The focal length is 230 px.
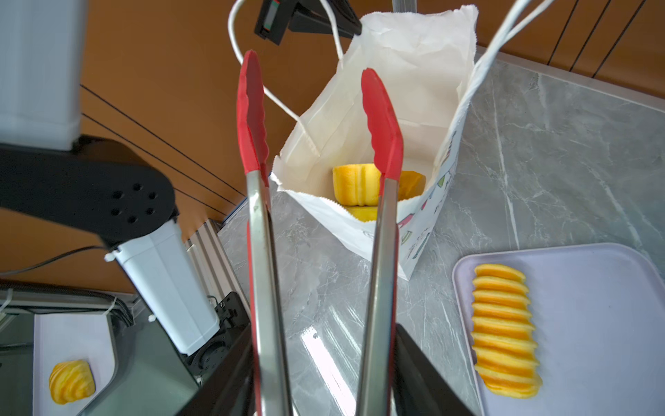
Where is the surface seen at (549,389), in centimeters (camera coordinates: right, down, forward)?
(27.2, 21.1, 28.3)

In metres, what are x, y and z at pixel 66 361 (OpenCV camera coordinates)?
(-0.652, 0.372, 0.587)

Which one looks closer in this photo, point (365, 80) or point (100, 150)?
point (365, 80)

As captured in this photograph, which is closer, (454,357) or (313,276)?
(454,357)

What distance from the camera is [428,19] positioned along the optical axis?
235mm

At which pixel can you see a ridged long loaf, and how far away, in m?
(504,328), 0.290 m

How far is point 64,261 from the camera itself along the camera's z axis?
47.7cm

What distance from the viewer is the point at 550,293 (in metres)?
0.316

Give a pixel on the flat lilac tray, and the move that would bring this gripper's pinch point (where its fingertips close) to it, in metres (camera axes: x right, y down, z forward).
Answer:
(593, 323), offset (0.333, 0.090, 0.195)

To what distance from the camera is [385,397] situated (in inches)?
2.66

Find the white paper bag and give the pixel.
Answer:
(407, 89)

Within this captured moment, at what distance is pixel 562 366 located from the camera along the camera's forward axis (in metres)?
0.286

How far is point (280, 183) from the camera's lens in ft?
0.735

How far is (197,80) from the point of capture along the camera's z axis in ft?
1.410

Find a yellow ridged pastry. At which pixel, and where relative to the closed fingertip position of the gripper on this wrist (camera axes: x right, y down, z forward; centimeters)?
(72, 382), offset (-57.7, 33.0, 43.5)

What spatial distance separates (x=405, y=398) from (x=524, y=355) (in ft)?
1.006

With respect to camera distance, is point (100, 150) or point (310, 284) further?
point (310, 284)

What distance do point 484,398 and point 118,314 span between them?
2.531 ft

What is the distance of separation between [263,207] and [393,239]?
0.051 m

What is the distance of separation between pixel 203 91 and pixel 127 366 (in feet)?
1.994

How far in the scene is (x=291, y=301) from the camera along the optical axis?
45.3 centimetres
